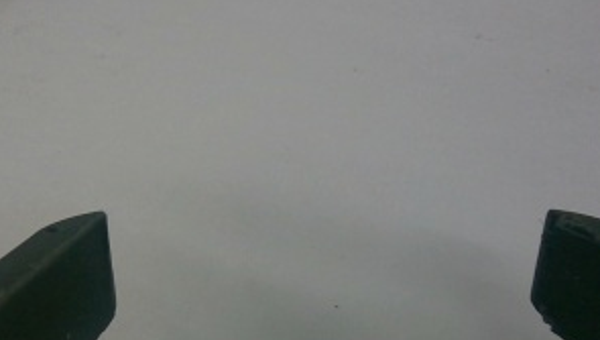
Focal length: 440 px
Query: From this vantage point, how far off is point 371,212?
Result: about 16.1 cm
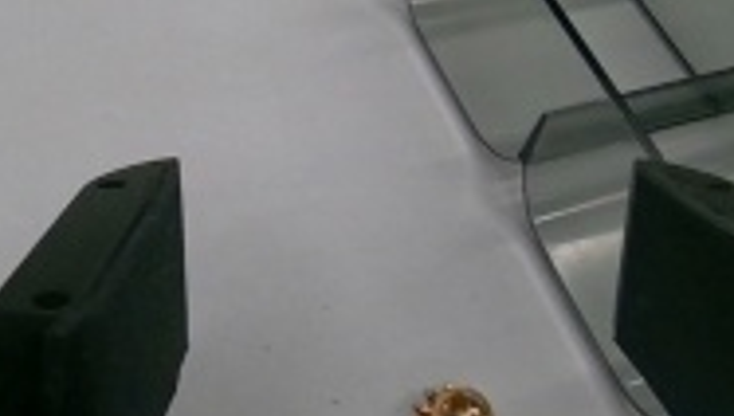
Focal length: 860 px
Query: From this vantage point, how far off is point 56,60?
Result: about 18.2 cm
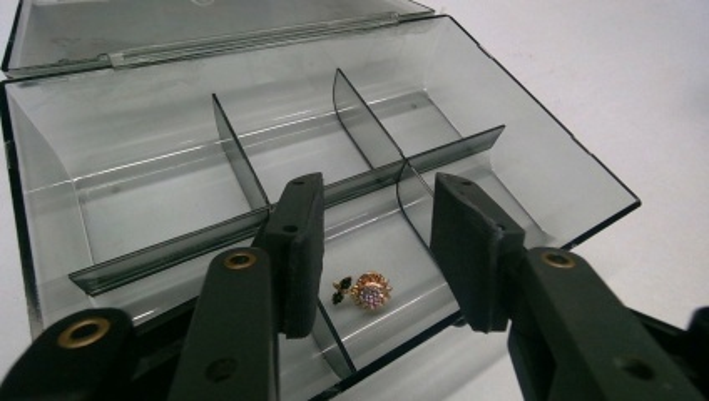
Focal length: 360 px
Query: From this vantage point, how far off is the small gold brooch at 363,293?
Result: about 13.2 cm
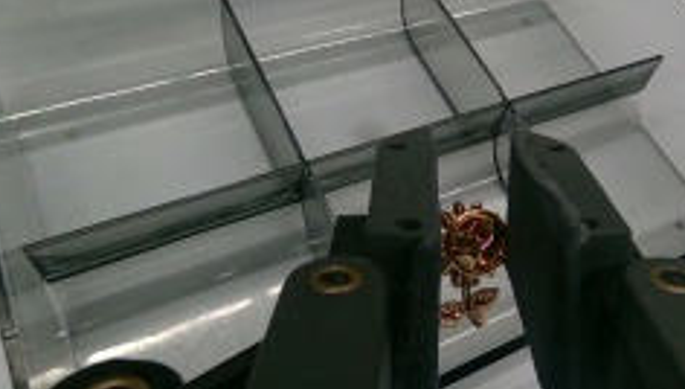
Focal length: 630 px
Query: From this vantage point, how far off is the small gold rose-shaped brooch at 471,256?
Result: about 10.5 cm
